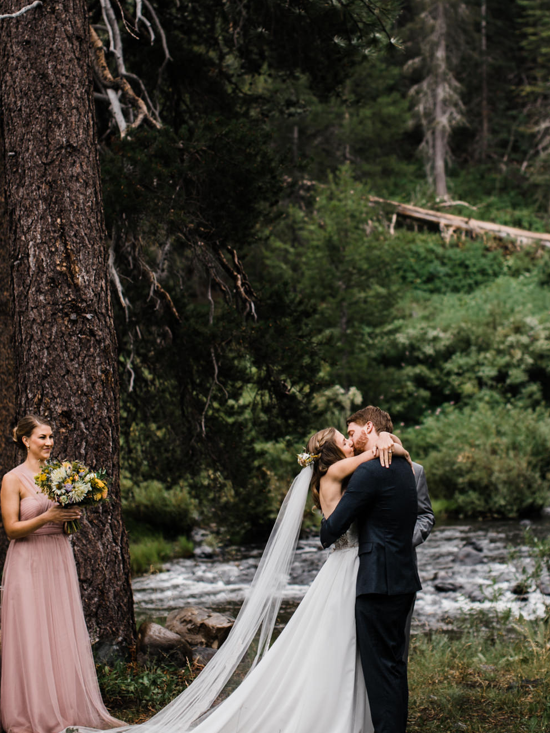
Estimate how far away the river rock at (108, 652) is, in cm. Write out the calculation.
Edges: (93, 652), (128, 652)
True size ≈ 26.9 cm
Size in pixels = 128 − 93 = 35 px
Focal length ≈ 950 px
Distance = focal length × true size / size in pixels = 950 × 26.9 / 35 = 730.1 cm
